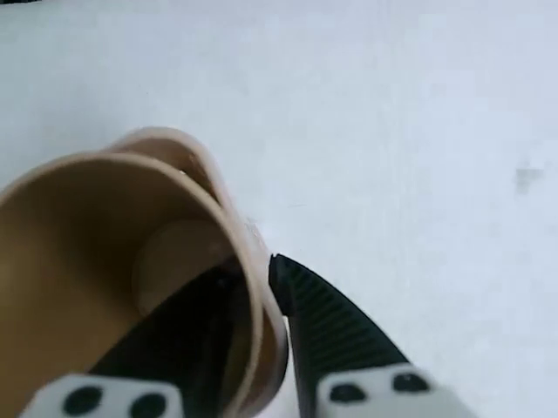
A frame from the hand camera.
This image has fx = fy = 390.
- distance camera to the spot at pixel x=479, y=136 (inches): 9.9
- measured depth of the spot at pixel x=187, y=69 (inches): 10.7
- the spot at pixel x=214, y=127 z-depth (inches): 10.4
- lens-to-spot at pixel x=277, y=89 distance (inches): 10.4
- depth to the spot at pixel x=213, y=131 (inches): 10.3
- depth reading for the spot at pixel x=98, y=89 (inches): 10.7
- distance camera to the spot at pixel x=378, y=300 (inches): 9.4
